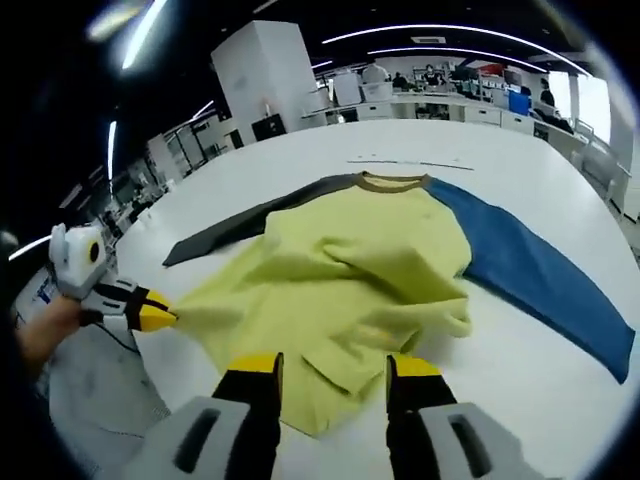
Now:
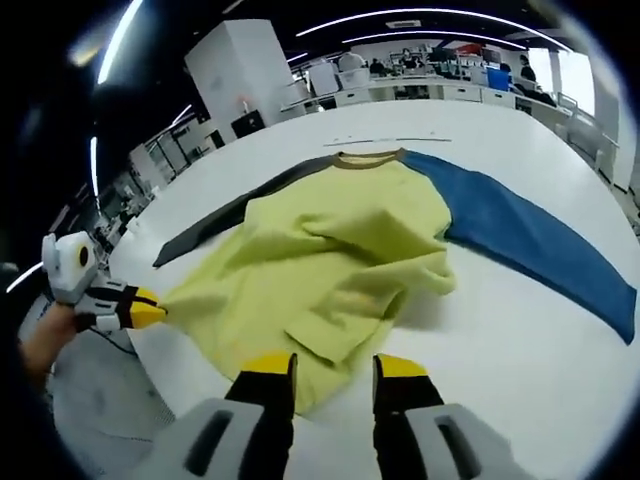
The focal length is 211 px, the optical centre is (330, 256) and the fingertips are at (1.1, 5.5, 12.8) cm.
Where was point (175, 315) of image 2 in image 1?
[186, 322]
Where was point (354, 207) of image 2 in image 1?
[377, 235]
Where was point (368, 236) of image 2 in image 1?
[392, 270]
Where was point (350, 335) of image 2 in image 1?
[367, 367]
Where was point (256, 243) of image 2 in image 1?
[277, 261]
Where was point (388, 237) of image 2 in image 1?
[411, 273]
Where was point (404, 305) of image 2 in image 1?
[420, 342]
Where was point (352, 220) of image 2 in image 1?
[376, 250]
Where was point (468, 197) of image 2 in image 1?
[489, 235]
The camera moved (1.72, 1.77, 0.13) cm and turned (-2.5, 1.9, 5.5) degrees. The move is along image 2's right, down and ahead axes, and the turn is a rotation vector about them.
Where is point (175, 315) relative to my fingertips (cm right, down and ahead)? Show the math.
In image 1: (186, 322)
Lens distortion: too large to triangulate
Estimated depth ≈ 20.1 cm
Right of the camera ≈ -19.0 cm
Down from the camera ≈ 7.2 cm
From the fingertips = (right, down, depth) − fingertips = (-19.0, 7.2, 20.1) − (1.1, 5.5, 12.8) = (-20.1, 1.7, 7.3) cm
Would the fingertips close on that exact spot? no
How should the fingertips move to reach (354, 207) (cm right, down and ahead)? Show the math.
In image 1: (377, 235)
Lens distortion: small
With the camera's turn undone = (377, 235) rotated by (2.5, -1.9, -5.5) degrees = (367, 222)
Shift in y = 222 − 207 = 15 px
Pixels from centre = 222 − 256 = -34 px
Depth = (focal length × move down − pixels from centre × move ahead) ÷ shift = (211 × 1.77 − (-34) × 0.13) ÷ 15 = (373.47 − (-4.42)) ÷ 15 = 377.89 ÷ 15 = 25.2 cm
Right of the camera ≈ 2.9 cm
Down from the camera ≈ -6.0 cm
From the fingertips = (right, down, depth) − fingertips = (2.9, -6.0, 25.2) − (1.1, 5.5, 12.8) = (1.8, -11.5, 12.4) cm
Would the fingertips close on that exact spot? no
